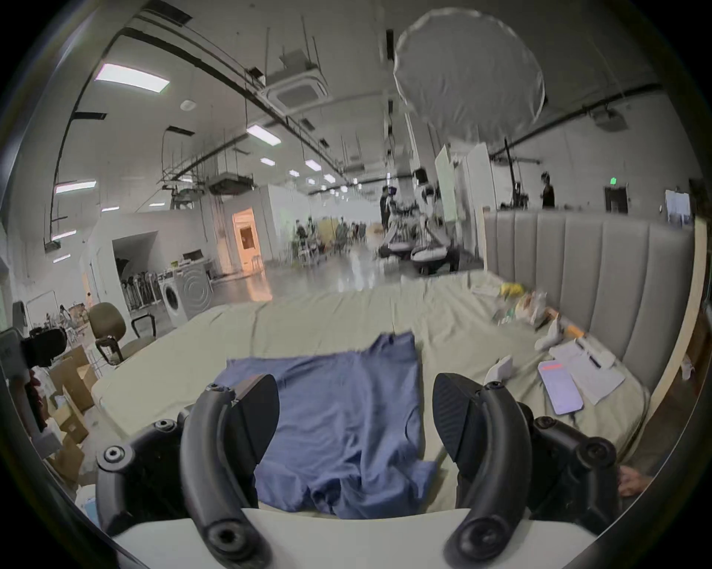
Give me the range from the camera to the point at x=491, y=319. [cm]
61.1
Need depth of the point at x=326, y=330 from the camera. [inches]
30.8
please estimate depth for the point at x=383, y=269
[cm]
360.7
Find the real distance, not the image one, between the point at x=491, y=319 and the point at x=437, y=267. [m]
2.360
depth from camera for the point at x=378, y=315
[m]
0.841
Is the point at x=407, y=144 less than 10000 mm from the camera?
yes
